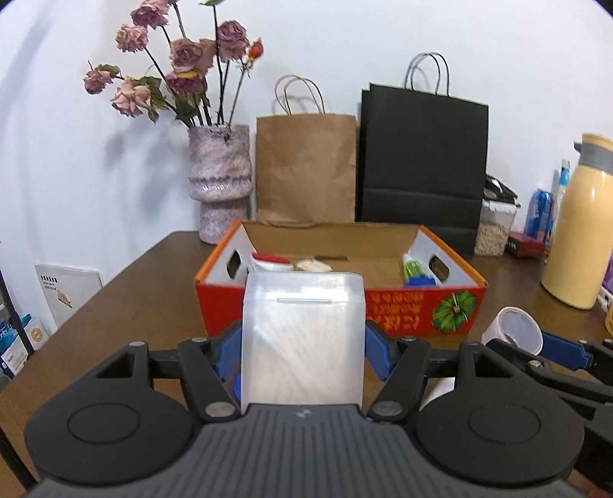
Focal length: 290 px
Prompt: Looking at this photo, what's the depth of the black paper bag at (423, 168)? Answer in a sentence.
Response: It's 496 millimeters away.

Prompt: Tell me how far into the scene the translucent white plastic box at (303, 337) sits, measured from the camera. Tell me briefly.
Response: Looks like 124 millimeters.

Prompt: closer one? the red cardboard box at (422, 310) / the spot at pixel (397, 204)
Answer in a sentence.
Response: The red cardboard box at (422, 310) is nearer the lens.

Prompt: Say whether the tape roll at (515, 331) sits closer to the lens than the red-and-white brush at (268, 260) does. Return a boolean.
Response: true

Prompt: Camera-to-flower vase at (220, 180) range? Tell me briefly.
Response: Estimated at 515 millimeters.

